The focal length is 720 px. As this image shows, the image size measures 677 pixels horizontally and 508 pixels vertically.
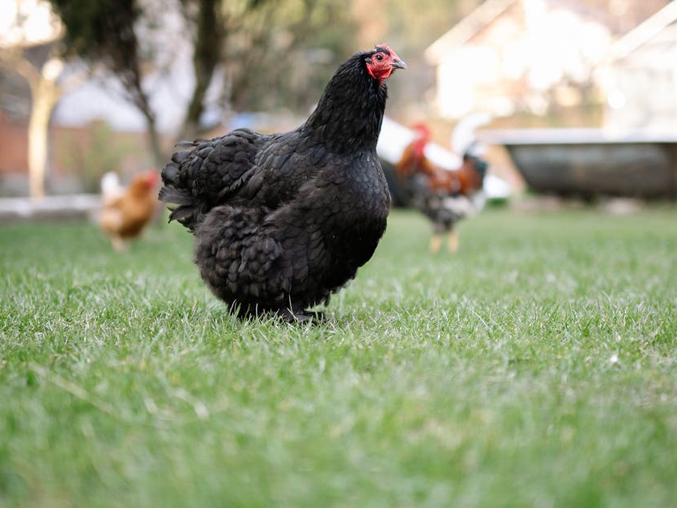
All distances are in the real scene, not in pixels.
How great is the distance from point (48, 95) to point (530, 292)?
11569 millimetres

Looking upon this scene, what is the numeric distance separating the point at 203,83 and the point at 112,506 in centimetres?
823

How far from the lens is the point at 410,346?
312cm

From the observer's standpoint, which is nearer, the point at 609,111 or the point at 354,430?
the point at 354,430

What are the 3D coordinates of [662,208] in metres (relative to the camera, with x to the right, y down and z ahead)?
(6.36, -0.89, 14.06)

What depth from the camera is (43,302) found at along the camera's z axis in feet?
13.8

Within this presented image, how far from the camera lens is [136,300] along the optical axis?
14.4ft

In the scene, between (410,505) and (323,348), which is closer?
(410,505)

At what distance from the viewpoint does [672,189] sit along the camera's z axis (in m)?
13.5

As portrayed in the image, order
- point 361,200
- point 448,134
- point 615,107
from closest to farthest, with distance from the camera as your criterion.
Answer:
point 361,200, point 615,107, point 448,134

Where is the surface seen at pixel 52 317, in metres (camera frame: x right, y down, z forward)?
(-1.50, 0.33, 3.79)

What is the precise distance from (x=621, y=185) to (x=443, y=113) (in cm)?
1547

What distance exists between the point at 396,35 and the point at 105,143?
2251cm

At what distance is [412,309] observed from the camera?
420cm

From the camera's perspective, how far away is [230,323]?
147 inches

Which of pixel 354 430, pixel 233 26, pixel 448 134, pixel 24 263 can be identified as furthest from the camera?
pixel 448 134

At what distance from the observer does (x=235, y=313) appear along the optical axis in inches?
155

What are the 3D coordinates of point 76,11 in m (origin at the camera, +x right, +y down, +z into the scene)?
(-3.00, -2.77, 8.28)

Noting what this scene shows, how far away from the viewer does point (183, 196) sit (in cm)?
404

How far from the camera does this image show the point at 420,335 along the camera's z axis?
3.38 m

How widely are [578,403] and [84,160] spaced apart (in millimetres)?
15518

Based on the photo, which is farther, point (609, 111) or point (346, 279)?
point (609, 111)

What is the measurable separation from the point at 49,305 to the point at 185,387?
198cm
